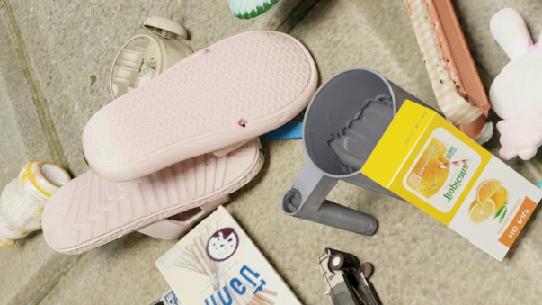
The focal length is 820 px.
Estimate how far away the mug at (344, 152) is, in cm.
63.4
